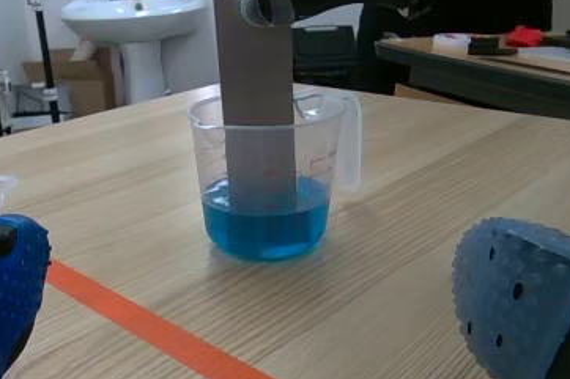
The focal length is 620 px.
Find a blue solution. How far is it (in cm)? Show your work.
Location: (284, 233)
Edges: (205, 221), (326, 217)
Size in pixels = √((326 - 205)² + (221 - 217)²) = 121 px
Physical size ≈ 7.3 cm
Depth = focal length · physical size / size in pixels = 620 · 7.3 / 121 = 37.4 cm
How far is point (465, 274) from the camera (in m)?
0.114
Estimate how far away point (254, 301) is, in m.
0.334
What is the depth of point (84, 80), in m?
2.570
